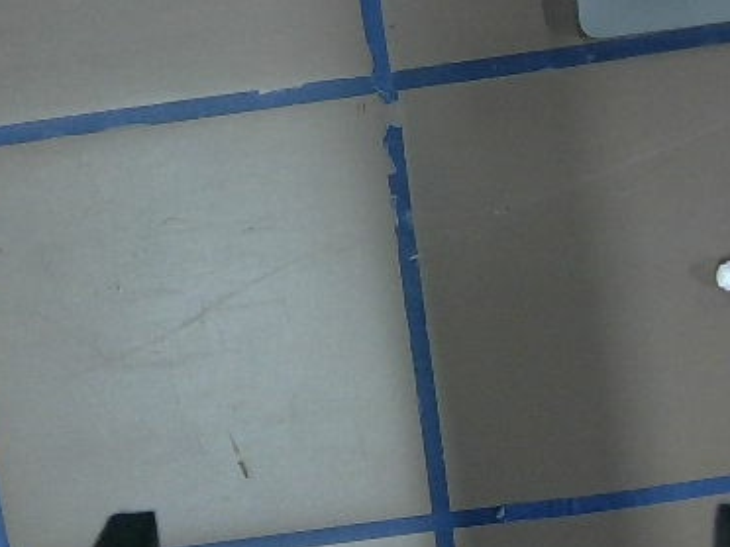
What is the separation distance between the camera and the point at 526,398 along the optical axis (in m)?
0.490

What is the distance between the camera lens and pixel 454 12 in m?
0.440

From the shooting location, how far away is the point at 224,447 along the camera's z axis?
497mm

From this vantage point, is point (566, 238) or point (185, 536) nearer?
point (566, 238)

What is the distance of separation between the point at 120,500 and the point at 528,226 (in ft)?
0.869

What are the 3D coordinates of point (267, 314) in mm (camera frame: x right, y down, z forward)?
(-51, 21, 479)

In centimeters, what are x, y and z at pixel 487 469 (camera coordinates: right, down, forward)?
(6.6, 10.5, 50.0)

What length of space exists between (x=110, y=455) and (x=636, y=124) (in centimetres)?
32.7

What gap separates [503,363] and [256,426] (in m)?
0.136

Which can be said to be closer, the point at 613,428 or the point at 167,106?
the point at 167,106

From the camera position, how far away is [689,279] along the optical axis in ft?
1.557

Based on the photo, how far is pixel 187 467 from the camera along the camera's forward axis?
50.0 centimetres

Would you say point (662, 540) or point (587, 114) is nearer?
point (587, 114)

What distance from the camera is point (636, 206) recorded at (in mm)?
465

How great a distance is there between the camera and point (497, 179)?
0.461 m

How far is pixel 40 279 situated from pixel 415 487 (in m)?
0.228

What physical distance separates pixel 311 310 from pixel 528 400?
0.126 meters

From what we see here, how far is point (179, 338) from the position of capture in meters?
0.482

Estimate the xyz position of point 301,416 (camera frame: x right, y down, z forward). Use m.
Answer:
(-0.034, 0.076, 0.493)

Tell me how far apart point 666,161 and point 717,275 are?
65mm

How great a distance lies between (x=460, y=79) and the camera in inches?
17.65
